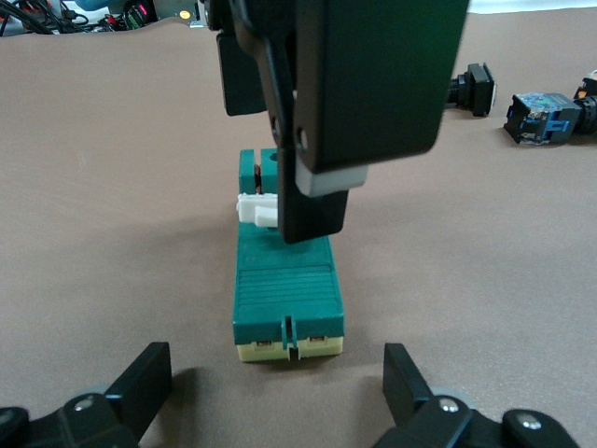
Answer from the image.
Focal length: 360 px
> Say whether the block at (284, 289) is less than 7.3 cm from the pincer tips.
Yes.
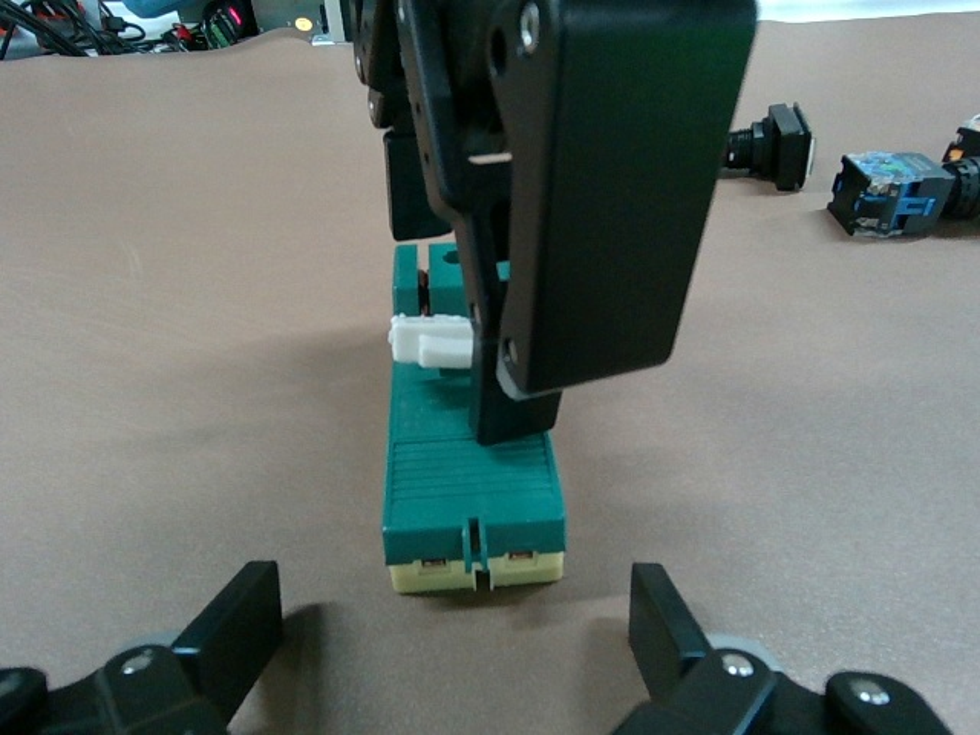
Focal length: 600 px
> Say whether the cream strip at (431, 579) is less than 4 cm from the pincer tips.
Yes.
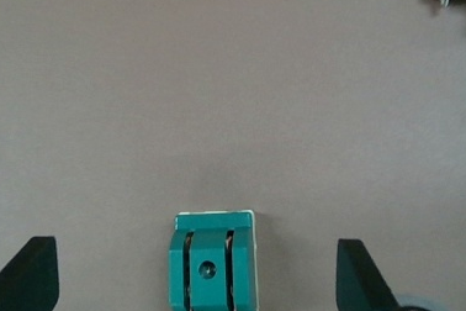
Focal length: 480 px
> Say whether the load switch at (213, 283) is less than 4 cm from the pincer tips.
No.
